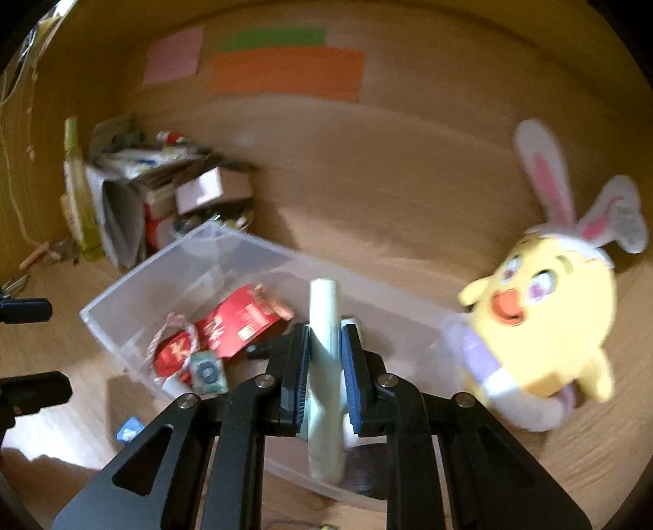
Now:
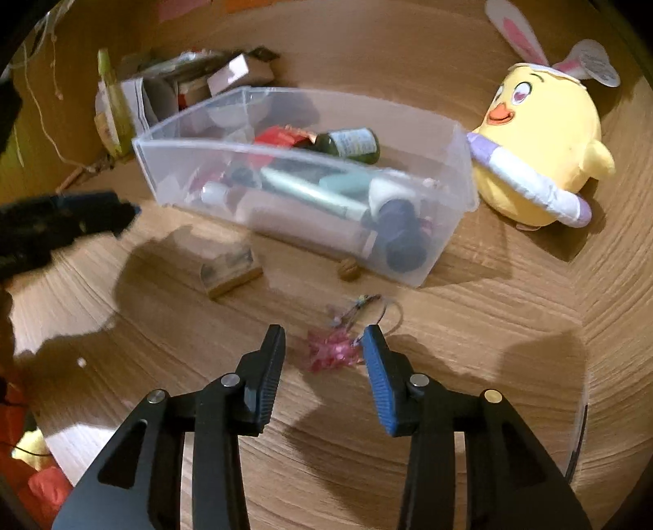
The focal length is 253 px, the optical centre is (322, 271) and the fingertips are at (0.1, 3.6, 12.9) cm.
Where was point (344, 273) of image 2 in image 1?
[310, 503]
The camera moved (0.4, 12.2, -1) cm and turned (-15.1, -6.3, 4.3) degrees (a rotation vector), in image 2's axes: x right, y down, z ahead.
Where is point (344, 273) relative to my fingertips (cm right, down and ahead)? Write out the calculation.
Same point in image 1: (310, 503)
Lens distortion: too large to triangulate
Estimated depth ≈ 16.1 cm
Right of the camera = (x - centre x) × depth / focal length = (344 - 322) × 16.1 / 253 = 1.4 cm
Down from the camera = (y - centre y) × depth / focal length = (273 - 271) × 16.1 / 253 = 0.1 cm
From the fingertips = (right, down, depth) - fingertips = (1.4, 0.1, 16.1) - (0.1, 3.6, 12.9) = (1.3, -3.5, 3.2) cm
Between the fingers? no
